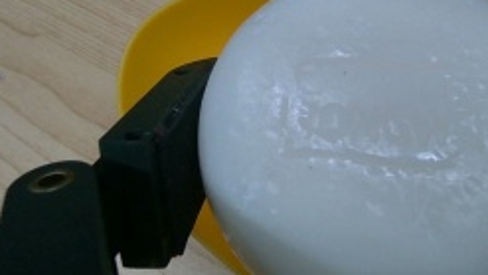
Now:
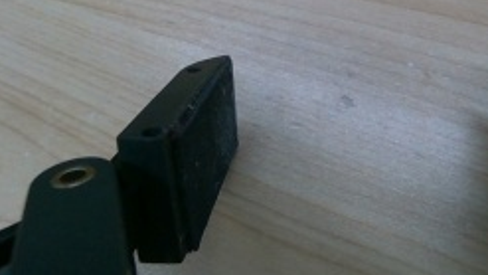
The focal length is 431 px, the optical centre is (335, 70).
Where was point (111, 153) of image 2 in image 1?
on the gripper
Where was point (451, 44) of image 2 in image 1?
out of view
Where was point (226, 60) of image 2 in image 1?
on the gripper
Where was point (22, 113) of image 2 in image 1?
out of view
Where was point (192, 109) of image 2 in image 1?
on the gripper
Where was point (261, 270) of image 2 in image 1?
out of view
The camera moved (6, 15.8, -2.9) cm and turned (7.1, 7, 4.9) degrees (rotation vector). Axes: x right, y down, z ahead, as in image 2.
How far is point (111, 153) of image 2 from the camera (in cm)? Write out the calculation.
Match in image 1: it moves with the camera, so can't triangulate
Estimated depth ≈ 10.4 cm
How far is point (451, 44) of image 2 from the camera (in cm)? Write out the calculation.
Match in image 1: out of view, so can't triangulate
Estimated depth ≈ 12.0 cm
